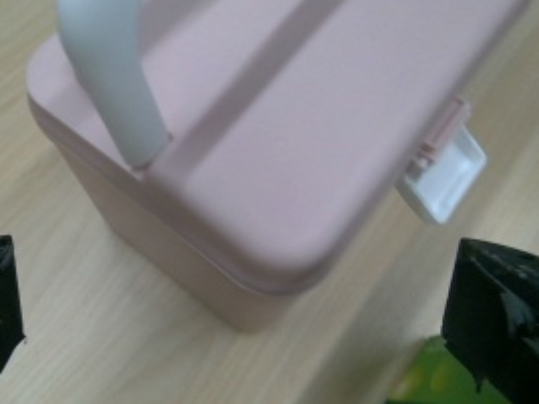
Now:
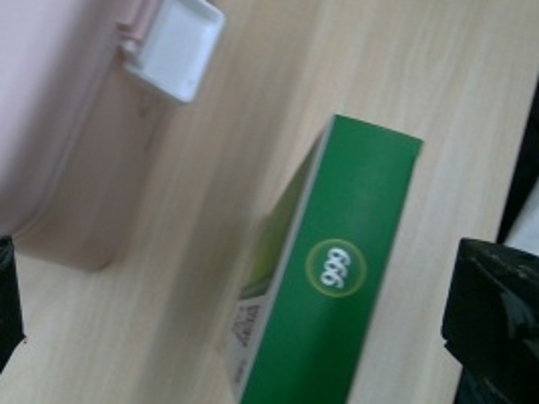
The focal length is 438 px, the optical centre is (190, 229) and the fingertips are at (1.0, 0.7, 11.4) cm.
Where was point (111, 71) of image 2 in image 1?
[397, 178]
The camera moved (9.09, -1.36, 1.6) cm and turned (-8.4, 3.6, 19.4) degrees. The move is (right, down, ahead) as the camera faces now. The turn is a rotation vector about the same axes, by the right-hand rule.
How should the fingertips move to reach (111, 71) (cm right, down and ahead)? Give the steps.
Match in image 1: (397, 178)
Lens distortion: small
Corrected for the turn = (397, 178) rotated by (8.4, -3.6, -19.4) degrees = (332, 52)
Disparity in x = 332 - 111 = 221 px
Pixels from centre = 332 - 190 = 142 px
Depth = (focal length × move right - pixels from centre × move ahead) / disparity = (438 × 9.09 - 142 × 1.6) / 221 = (3981.42 - 227.2) / 221 = 3754.22 / 221 = 17.0 cm
Right of the camera = (x - centre x) × depth / focal length = (111 - 190) × 17.0 / 438 = -3.1 cm
Down from the camera = (y - centre y) × depth / focal length = (71 - 229) × 17.0 / 438 = -6.1 cm
Offset = (right, down, depth) - fingertips = (-3.1, -6.1, 17.0) - (1.0, 0.7, 11.4) = (-4.1, -6.8, 5.6) cm
Would closing now pinch that exact spot? no
